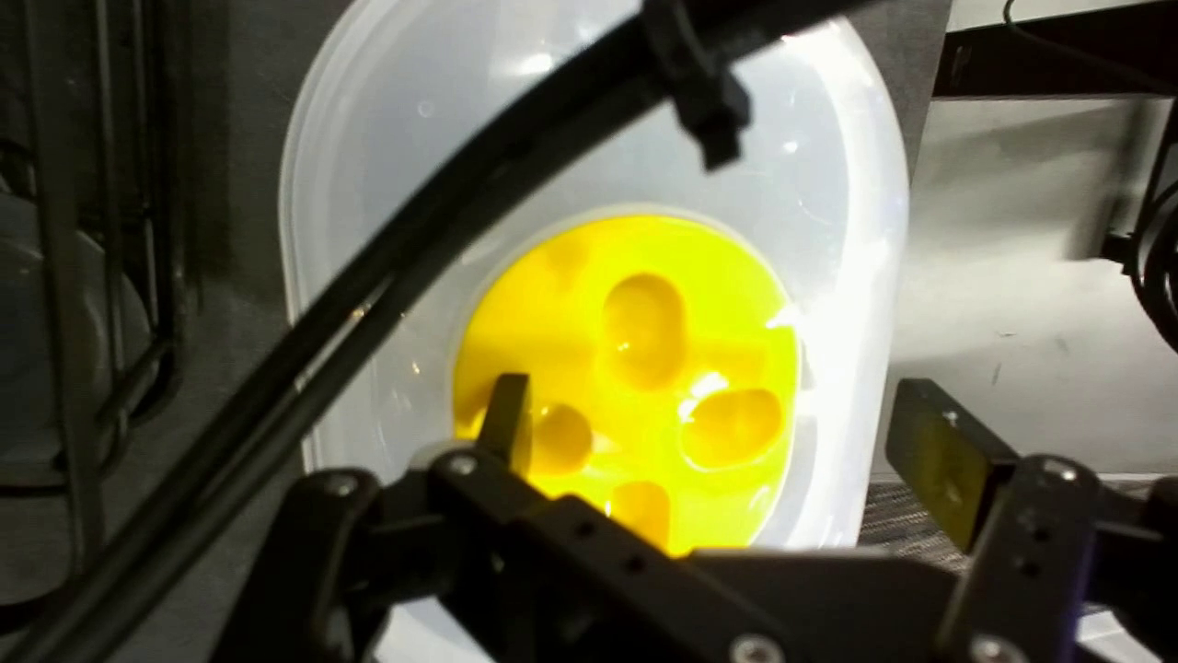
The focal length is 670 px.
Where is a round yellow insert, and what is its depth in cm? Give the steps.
Location: (635, 414)
Opposite edges: (487, 292), (789, 436)
Apparent size = sqrt((789 - 487)**2 + (436 - 292)**2) = 335 px
Physical size ~ 8.8 cm
Depth = focal length * physical size / apparent size = 670 * 8.8 / 335 = 17.6 cm
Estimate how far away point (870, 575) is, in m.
0.093
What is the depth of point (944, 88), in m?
0.716
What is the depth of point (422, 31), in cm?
21.9
